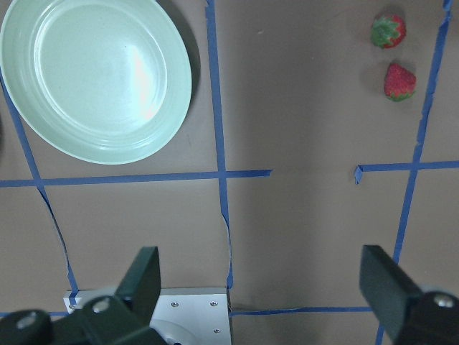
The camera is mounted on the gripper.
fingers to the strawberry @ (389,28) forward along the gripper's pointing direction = 19.4 cm
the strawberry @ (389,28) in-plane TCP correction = 13.1 cm to the right and 13.8 cm up
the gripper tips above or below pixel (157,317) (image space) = above
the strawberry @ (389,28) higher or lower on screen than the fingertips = higher
